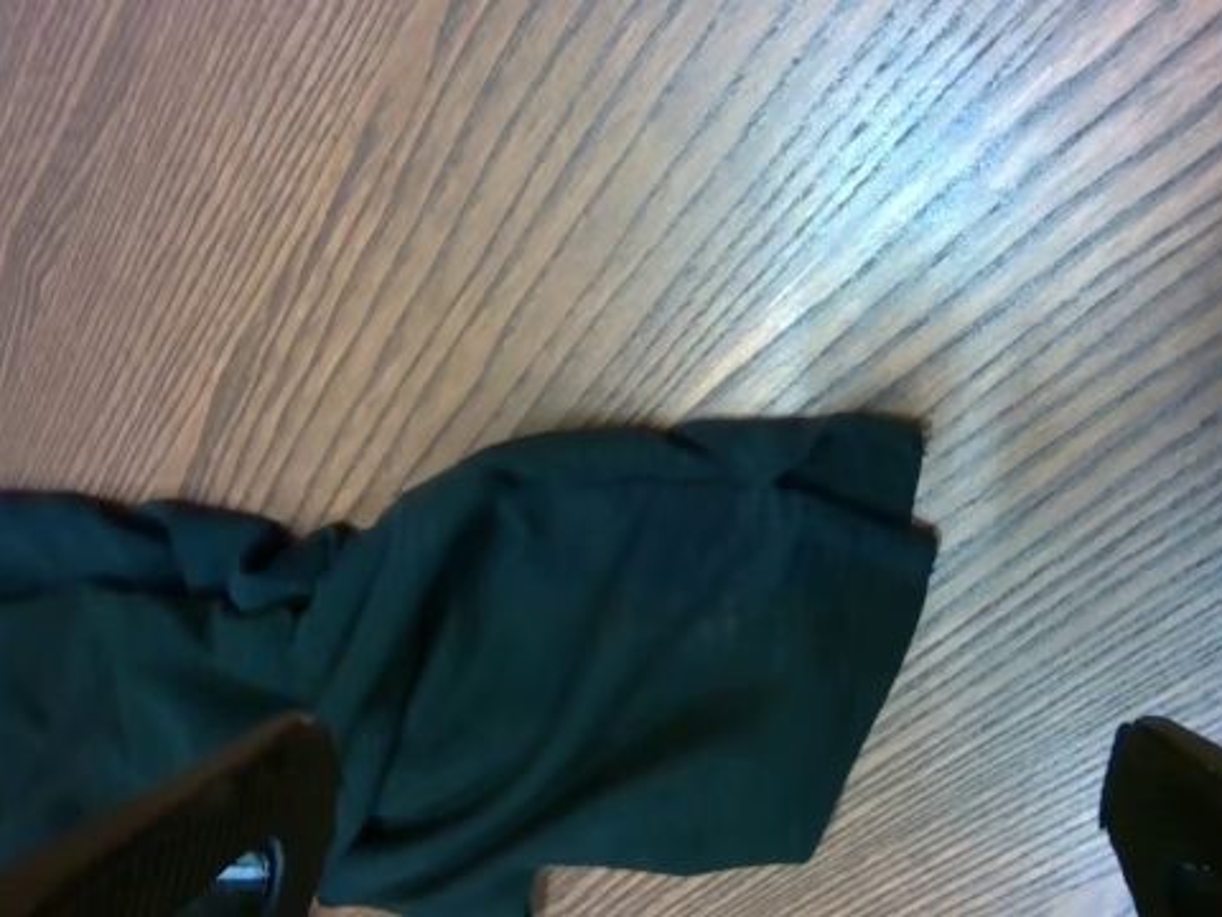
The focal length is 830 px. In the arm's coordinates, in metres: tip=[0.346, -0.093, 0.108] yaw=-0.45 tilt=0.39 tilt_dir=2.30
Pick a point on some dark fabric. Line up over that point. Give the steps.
Dark fabric: at (589, 653)
Going straight down, the gripper lands at: (892, 474)
Offset right in the image: about -0.081 m
Offset up in the image: about -0.060 m
Image right, in the arm's axes = (cos(yaw), sin(yaw)) = (cos(-0.45), sin(-0.45)) = (0.900, -0.435)
Image up, in the arm's axes = (-sin(yaw), cos(yaw)) = (0.435, 0.900)
Move = offset right * image right + offset up * image up = -0.081 * (0.900, -0.435) + (-0.060) * (0.435, 0.900) = (-0.099, -0.019) m
New position = tip + move = (0.346, -0.093) + (-0.099, -0.019) = (0.247, -0.112) m
Distance to move = sqrt((-0.099)^2 + (-0.019)^2) = 0.101 m
Already lined up (within 0.02 m)? 0.101 >= 0.02, so no
